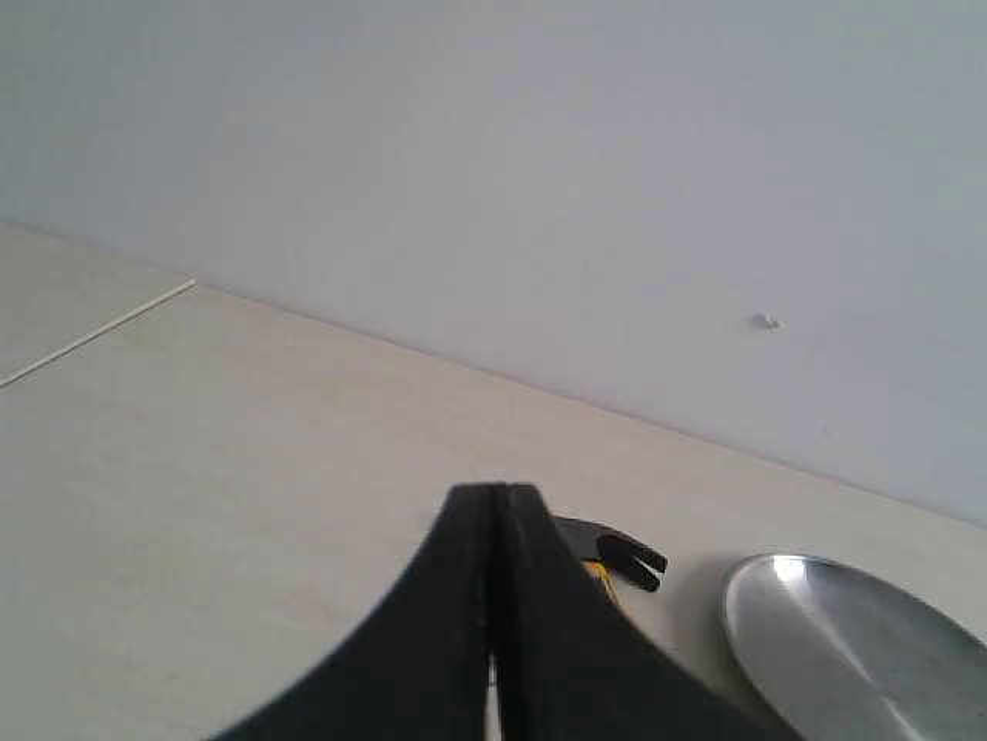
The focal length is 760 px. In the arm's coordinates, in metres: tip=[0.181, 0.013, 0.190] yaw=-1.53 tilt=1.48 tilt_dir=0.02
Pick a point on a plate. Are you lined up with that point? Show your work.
Plate: at (841, 650)
Spot straight below the gripper: below the picture
Error right in the picture ≈ 0.276 m
Error up in the picture ≈ 0.244 m
Picture right, in the arm's axes = (cos(yaw), sin(yaw)) = (cos(-1.53), sin(-1.53)) = (0.041, -0.999)
Picture up, in the arm's axes = (-sin(yaw), cos(yaw)) = (0.999, 0.041)
Move = error right × picture right + error up × picture up = 0.276 × (0.041, -0.999) + 0.244 × (0.999, 0.041) = (0.255, -0.266) m
Target = tip + move = (0.181, 0.013) + (0.255, -0.266) = (0.436, -0.253) m
Length of the move = √(0.255² + (-0.266)²) = 0.368 m
Lined up (within 0.02 m)? 0.368 ≥ 0.02, so no
